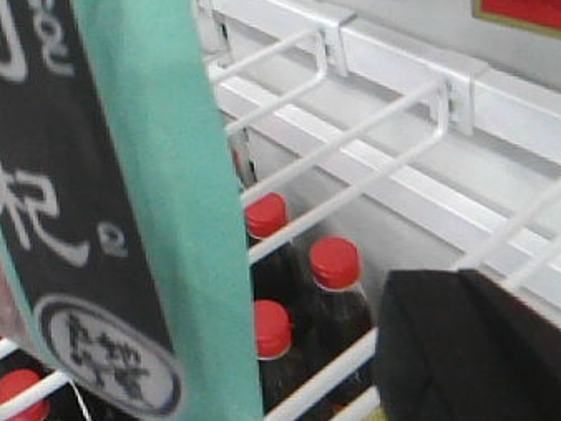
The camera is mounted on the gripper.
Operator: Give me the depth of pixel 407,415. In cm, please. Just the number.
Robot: 10.6
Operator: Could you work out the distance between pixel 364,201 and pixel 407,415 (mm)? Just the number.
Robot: 493
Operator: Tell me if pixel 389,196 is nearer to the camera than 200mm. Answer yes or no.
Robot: no
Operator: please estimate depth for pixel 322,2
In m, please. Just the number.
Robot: 0.501
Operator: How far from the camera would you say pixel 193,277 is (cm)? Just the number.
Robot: 12.0
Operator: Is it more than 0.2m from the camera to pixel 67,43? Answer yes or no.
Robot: no
